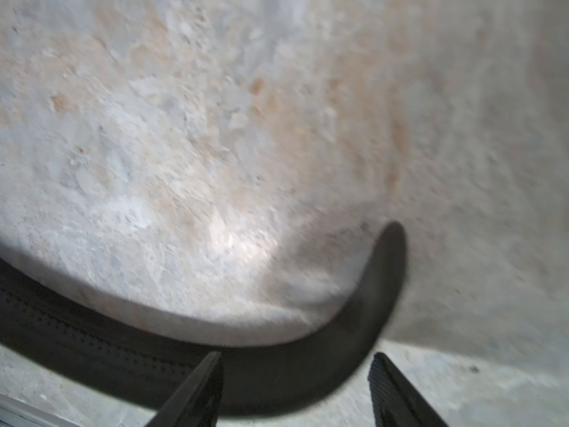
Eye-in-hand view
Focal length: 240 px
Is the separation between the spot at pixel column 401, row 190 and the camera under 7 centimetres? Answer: Nope.
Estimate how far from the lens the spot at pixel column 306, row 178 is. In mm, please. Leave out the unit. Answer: 96
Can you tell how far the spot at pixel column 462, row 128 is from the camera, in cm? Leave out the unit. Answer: 7.6
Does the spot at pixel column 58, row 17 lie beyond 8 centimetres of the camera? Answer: Yep.
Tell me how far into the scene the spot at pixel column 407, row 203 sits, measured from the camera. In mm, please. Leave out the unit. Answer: 87
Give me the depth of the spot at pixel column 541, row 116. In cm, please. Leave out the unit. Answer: 6.9
